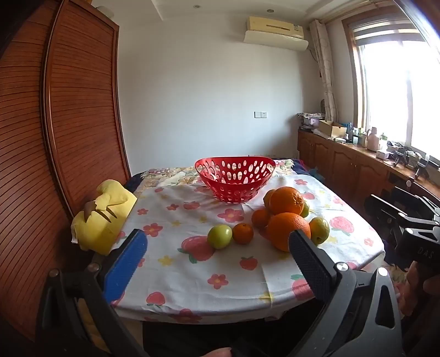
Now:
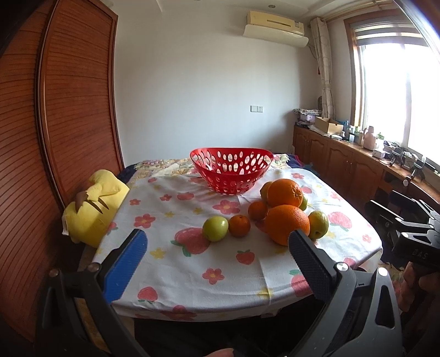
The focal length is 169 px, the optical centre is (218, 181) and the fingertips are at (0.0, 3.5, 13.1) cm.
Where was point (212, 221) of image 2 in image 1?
[217, 229]
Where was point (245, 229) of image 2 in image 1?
[249, 236]
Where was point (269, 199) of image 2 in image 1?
[272, 207]
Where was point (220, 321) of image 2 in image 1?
[224, 323]
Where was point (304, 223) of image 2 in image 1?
[304, 229]
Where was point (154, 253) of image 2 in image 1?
[162, 260]
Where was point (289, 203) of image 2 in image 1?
[291, 210]
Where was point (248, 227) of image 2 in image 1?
[251, 235]
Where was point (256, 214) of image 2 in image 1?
[259, 222]
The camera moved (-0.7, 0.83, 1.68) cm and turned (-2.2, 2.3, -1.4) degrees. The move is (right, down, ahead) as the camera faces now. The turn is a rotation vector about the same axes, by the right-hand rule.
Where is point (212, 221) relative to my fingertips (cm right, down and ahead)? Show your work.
In image 1: (217, 229)
Lens distortion: small
Corrected for the turn = (217, 229) rotated by (2.2, -2.3, 1.4) degrees = (209, 222)
Parallax in x = 209 - 212 = -3 px, too small to triangulate
Depth ≈ 31.9 cm
Right of the camera = (x - centre x) × depth / focal length = (212 - 218) × 31.9 / 169 = -1.1 cm
Down from the camera = (y - centre y) × depth / focal length = (221 - 181) × 31.9 / 169 = 7.6 cm
From the fingertips = (right, down, depth) - fingertips = (-1.1, 7.6, 31.9) - (0.0, 3.5, 13.1) = (-1.1, 4.1, 18.8) cm
If I closed now, would that point be between the fingertips? no
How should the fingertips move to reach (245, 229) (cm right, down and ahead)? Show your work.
In image 1: (249, 236)
Lens distortion: small
Corrected for the turn = (249, 236) rotated by (2.2, -2.3, 1.4) degrees = (240, 229)
Parallax in x = 240 - 245 = -5 px, too small to triangulate
Depth ≈ 32.6 cm
Right of the camera ≈ 5.5 cm
Down from the camera ≈ 9.5 cm
From the fingertips = (right, down, depth) - fingertips = (5.5, 9.5, 32.6) - (0.0, 3.5, 13.1) = (5.5, 6.0, 19.5) cm
If I closed now, would that point be between the fingertips? no
